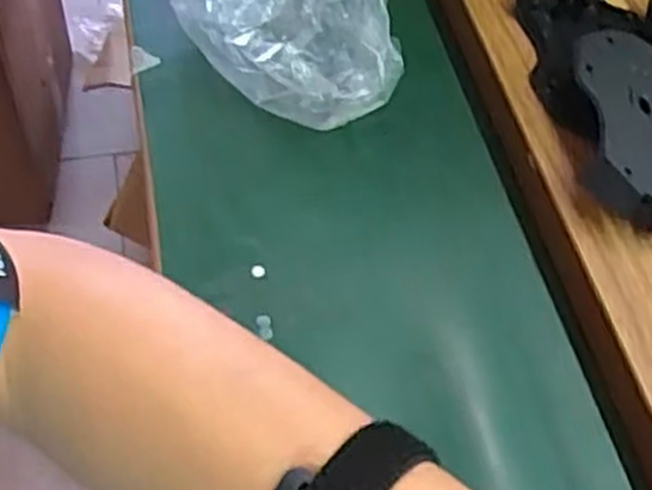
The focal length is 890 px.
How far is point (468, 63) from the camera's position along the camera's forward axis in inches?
18.45

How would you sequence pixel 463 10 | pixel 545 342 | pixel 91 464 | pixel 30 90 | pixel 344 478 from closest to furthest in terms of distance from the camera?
pixel 344 478 < pixel 91 464 < pixel 545 342 < pixel 463 10 < pixel 30 90

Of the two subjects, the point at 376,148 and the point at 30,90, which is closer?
the point at 376,148

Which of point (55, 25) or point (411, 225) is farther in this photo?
point (55, 25)

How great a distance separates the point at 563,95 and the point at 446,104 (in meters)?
0.060

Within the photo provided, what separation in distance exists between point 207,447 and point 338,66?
0.229m

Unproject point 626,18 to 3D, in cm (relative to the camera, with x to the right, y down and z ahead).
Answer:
(16.3, -12.3, 47.8)

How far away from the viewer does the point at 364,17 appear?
0.440m

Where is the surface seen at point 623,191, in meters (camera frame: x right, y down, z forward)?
(0.131, -0.023, 0.391)

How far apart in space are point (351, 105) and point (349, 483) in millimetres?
211

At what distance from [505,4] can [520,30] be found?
0.064 ft

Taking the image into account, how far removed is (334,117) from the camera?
0.444 metres

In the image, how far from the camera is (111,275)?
1.128ft

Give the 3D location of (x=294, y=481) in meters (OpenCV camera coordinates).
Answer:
(-0.010, 0.071, 0.278)

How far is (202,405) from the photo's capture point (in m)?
0.297

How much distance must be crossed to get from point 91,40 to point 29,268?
1.191 meters

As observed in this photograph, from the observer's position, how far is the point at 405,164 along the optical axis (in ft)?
1.473

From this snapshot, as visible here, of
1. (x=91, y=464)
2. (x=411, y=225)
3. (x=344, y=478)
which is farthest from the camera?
(x=411, y=225)

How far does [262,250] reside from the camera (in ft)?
1.352

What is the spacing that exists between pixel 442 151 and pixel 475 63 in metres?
0.055

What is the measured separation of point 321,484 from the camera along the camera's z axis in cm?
27.6

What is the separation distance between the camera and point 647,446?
407 mm

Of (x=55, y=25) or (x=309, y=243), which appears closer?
(x=309, y=243)
